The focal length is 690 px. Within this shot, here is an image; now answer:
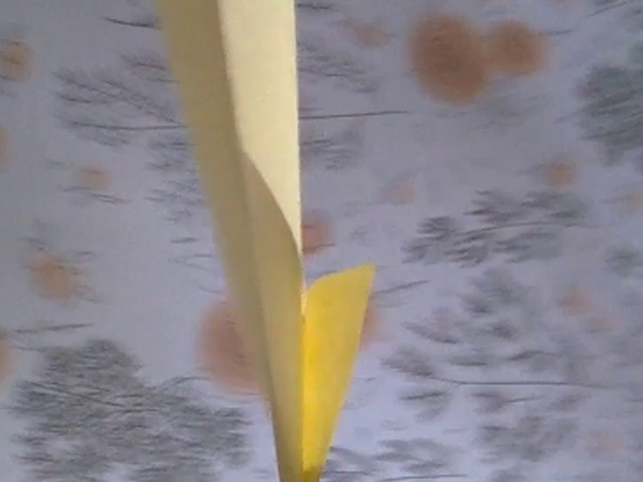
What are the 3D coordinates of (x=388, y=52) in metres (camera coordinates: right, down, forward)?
(0.031, -0.088, 0.333)

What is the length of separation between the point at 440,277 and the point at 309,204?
0.223 ft

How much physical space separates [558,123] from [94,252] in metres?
0.238

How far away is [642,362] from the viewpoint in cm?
34.1

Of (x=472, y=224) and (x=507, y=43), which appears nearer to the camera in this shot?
(x=472, y=224)

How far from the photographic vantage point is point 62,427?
23.8cm

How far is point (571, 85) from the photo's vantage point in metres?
0.370

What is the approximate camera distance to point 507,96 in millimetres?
352

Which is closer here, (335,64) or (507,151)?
(335,64)

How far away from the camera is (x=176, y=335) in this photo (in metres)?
0.261

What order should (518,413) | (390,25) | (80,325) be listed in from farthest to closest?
1. (390,25)
2. (518,413)
3. (80,325)

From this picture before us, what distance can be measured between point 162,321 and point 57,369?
4.2cm

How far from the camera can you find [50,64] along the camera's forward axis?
10.68 inches

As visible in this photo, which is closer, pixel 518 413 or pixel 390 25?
pixel 518 413

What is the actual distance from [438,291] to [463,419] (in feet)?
0.186

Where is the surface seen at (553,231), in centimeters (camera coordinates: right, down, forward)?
(11.2, -0.4, 34.2)

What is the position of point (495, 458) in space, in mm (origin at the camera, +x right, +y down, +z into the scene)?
(76, 95, 298)

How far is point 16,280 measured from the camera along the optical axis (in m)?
0.245

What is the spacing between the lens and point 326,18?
32.5 centimetres

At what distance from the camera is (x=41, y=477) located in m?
0.231

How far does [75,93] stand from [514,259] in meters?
0.207

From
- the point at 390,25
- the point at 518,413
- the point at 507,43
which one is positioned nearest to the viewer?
the point at 518,413

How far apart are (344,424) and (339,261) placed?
6.8cm
